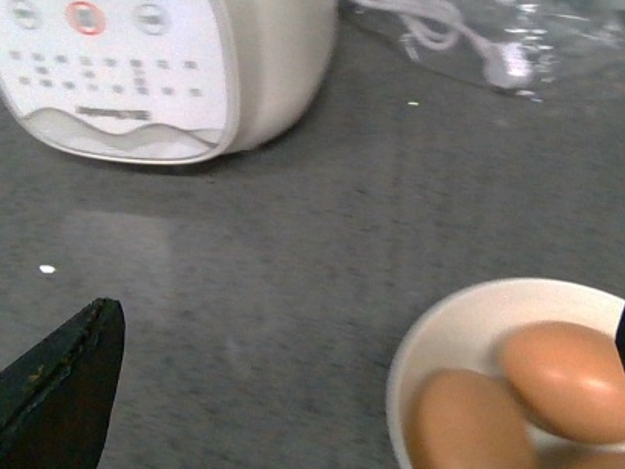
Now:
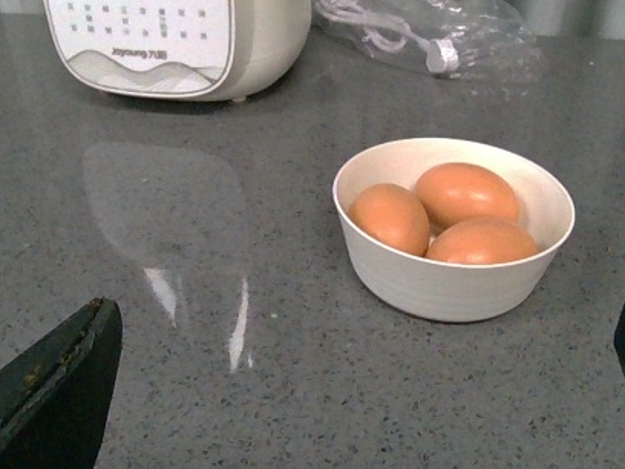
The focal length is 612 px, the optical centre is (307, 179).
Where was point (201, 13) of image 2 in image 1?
[188, 64]
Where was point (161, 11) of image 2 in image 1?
[134, 62]
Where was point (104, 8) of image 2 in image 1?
[60, 58]
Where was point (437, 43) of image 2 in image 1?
[500, 49]
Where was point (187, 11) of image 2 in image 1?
[169, 62]
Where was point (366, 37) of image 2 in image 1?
[407, 34]
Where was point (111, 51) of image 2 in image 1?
[76, 110]
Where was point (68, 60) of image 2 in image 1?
[23, 118]
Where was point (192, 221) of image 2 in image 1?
[191, 388]
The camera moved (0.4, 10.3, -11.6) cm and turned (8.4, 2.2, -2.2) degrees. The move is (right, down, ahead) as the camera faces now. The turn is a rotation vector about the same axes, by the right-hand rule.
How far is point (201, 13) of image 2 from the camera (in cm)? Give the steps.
Match in image 1: (188, 64)
Lens distortion: small
With the camera's turn undone = (188, 64) rotated by (-8.4, -2.2, 2.2) degrees = (168, 150)
Disparity in y = 150 − 13 = 137 px
Pixels from centre = 150 − 179 = -29 px
Depth = (focal length × move down − pixels from centre × move ahead) / disparity = (612 × 10.3 − (-29) × (-11.6)) / 137 = (6303.6 − 336.4) / 137 = 5967.2 / 137 = 43.6 cm
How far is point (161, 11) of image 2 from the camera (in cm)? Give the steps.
Match in image 1: (134, 62)
Lens distortion: small
With the camera's turn undone = (134, 62) rotated by (-8.4, -2.2, 2.2) degrees = (115, 145)
Disparity in y = 145 − 11 = 134 px
Pixels from centre = 145 − 179 = -34 px
Depth = (focal length × move down − pixels from centre × move ahead) / disparity = (612 × 10.3 − (-34) × (-11.6)) / 134 = (6303.6 − 394.4) / 134 = 5909.2 / 134 = 44.1 cm
